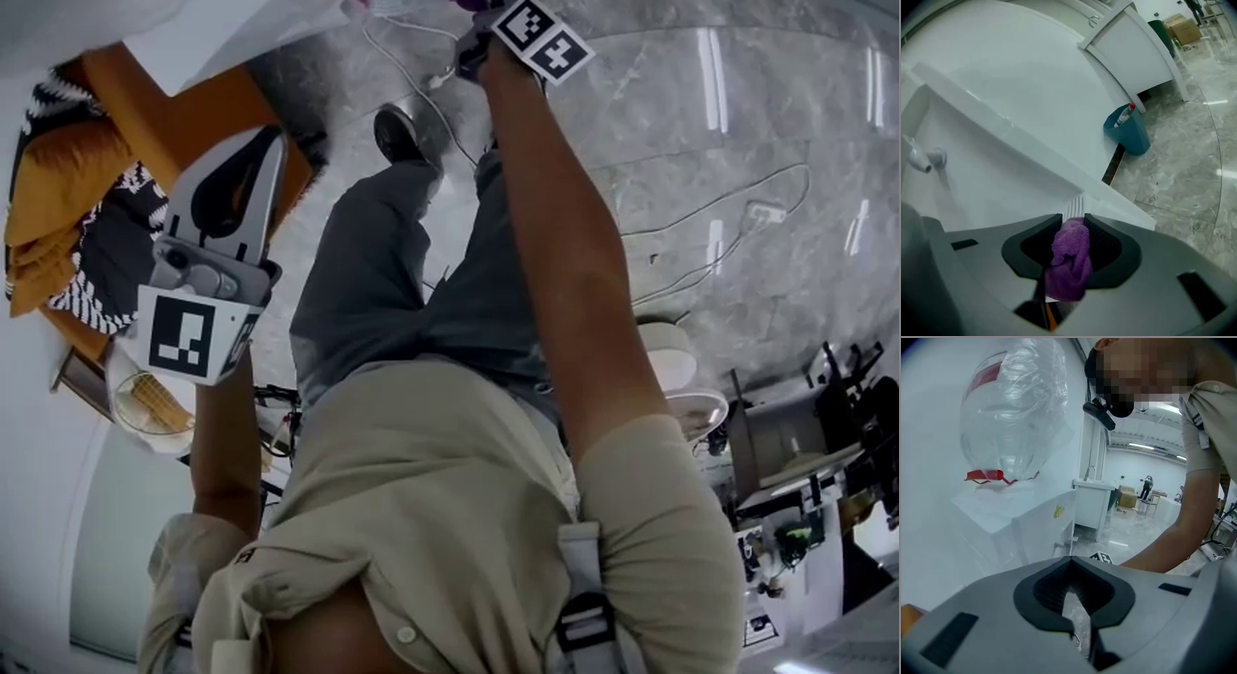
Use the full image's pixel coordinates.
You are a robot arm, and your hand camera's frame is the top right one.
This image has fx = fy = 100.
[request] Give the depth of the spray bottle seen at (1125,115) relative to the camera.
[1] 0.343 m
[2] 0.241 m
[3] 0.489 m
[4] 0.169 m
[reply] 3
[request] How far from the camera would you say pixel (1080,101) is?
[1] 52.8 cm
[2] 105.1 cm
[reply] 1
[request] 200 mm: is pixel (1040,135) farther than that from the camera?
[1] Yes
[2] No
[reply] 1
